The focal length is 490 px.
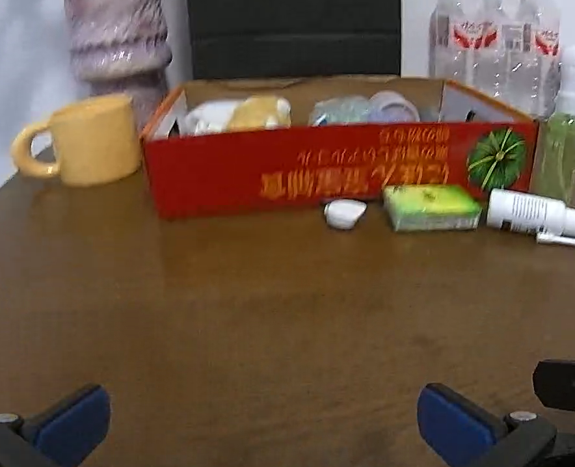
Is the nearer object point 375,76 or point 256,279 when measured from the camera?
point 256,279

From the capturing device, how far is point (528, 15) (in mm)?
611

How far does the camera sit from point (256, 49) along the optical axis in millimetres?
537

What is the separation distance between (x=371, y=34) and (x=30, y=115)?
1.650 ft

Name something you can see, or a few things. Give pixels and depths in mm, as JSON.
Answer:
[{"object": "yellow mug", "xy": [88, 141], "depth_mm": 445}, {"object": "white spray bottle", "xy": [540, 216], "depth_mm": 321}, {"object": "green spray bottle", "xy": [560, 143], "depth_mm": 337}, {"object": "small white case", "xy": [345, 213], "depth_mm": 351}, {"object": "open red cardboard box", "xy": [335, 162], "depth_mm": 365}, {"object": "green packet", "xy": [430, 208], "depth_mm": 337}]

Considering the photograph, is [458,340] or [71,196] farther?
[71,196]

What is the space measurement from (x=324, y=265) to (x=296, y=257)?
0.066ft

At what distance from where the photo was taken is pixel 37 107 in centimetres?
64.8

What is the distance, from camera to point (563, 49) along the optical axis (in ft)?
2.07

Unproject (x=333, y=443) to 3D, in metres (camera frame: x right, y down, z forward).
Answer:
(0.019, 0.084, 0.183)

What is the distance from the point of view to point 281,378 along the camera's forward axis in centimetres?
21.8

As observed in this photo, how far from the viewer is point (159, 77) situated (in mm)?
581

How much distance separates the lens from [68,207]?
42.2 centimetres

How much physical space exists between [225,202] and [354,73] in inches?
10.89

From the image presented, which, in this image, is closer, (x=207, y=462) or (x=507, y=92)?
(x=207, y=462)

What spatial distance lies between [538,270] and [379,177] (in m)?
0.14

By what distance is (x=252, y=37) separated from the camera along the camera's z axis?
530mm

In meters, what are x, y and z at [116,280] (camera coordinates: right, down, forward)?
(-0.111, 0.029, 0.301)
